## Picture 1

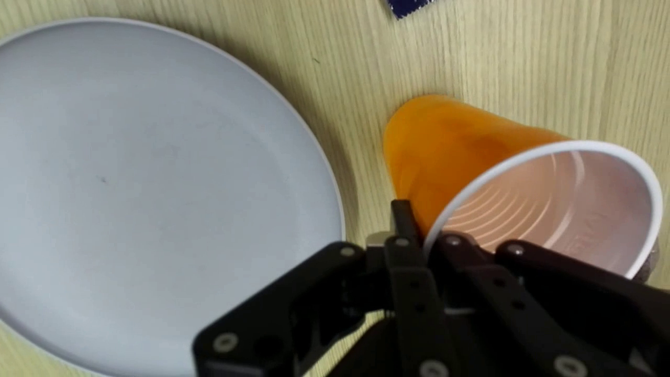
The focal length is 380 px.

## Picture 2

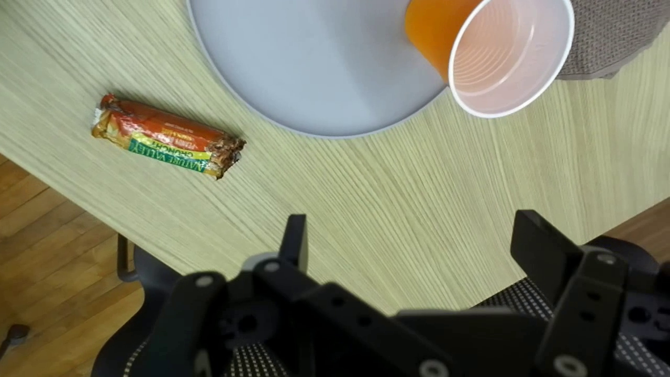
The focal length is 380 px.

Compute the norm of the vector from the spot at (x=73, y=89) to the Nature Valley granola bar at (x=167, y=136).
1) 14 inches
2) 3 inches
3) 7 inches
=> 2) 3 inches
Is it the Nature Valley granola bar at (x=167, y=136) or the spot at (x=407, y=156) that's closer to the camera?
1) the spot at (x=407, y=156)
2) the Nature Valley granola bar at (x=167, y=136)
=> 2) the Nature Valley granola bar at (x=167, y=136)
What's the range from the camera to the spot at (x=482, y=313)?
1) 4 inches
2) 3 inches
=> 1) 4 inches
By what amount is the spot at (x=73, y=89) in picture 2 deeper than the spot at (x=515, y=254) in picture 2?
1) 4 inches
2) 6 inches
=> 2) 6 inches
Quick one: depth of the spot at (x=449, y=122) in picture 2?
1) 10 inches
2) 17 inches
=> 2) 17 inches
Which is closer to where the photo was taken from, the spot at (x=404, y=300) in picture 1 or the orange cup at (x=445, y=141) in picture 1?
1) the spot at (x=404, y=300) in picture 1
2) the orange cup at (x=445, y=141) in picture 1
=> 1) the spot at (x=404, y=300) in picture 1
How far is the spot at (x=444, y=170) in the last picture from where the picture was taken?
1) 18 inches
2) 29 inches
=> 1) 18 inches
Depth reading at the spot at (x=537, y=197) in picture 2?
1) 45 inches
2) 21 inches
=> 2) 21 inches
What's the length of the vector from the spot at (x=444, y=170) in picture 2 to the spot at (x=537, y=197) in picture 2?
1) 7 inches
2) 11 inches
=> 1) 7 inches
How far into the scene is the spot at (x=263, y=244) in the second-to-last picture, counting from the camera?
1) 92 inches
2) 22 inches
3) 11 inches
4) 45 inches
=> 3) 11 inches
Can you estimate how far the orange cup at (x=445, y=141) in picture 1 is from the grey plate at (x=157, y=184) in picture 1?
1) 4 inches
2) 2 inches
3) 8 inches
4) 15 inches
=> 3) 8 inches
